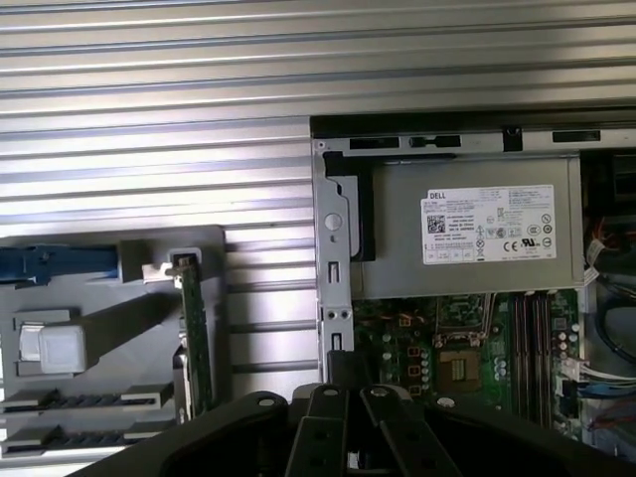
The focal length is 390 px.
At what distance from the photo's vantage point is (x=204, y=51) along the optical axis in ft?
1.221

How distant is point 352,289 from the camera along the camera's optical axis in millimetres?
223

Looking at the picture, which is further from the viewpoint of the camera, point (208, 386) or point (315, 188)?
point (208, 386)

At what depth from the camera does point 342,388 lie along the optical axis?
120 mm

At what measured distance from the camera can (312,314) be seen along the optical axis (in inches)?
14.91

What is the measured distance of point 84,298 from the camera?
14.53 inches

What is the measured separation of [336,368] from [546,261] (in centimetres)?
15.1

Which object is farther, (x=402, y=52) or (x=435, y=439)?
(x=402, y=52)

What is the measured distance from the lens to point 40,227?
0.376m

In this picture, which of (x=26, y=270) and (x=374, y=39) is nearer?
(x=26, y=270)

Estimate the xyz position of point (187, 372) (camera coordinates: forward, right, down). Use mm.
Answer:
(298, -100, 99)

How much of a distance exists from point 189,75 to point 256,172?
0.372 ft

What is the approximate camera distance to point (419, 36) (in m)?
0.371

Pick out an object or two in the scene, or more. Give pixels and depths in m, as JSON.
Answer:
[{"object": "grey power supply", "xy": [467, 238], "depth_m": 0.223}]

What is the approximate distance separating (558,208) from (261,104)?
268 millimetres

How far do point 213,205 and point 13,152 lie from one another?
20.0cm

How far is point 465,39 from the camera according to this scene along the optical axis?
371mm

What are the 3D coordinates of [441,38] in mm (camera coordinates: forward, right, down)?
(371, 117, -195)
